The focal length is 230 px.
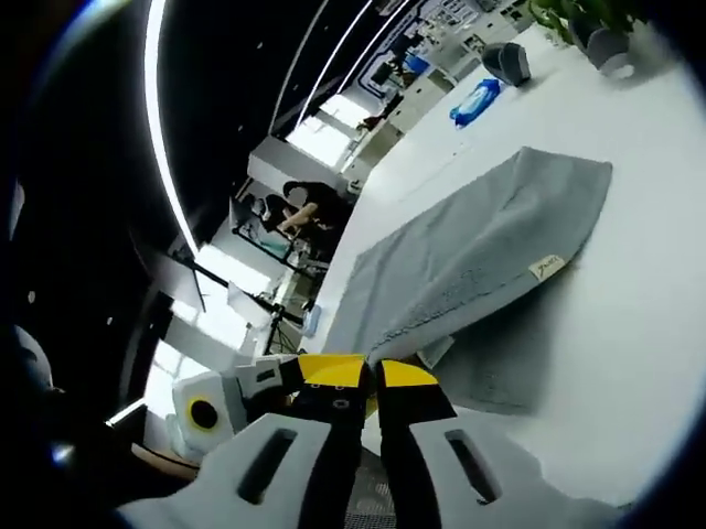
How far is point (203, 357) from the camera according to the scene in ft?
11.036

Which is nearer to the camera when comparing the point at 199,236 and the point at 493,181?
the point at 493,181

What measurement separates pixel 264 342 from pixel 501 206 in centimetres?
96.9

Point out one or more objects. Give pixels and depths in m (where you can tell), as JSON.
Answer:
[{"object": "grey towel", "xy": [474, 248]}, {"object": "white table", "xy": [629, 331]}, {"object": "small tag", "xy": [544, 266], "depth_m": 0.166}, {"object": "seated person", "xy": [289, 209]}]

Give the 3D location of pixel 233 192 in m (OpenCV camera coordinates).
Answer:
(-2.933, -1.430, 4.415)

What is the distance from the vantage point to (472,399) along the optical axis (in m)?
0.179

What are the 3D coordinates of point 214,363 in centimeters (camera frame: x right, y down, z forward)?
(-291.6, 205.1, 344.3)

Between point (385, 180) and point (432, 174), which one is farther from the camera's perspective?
point (385, 180)

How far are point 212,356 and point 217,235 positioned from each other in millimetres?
2531

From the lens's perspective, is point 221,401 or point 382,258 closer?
point 221,401

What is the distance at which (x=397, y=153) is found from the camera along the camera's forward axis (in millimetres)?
981

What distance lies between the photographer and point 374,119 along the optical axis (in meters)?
3.379

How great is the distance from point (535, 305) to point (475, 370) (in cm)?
8.7

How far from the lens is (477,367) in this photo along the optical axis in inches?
7.80

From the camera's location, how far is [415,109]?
7.490ft

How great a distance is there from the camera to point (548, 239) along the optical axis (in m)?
0.176

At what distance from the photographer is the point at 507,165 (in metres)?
0.296

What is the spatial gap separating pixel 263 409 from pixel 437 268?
0.297 metres
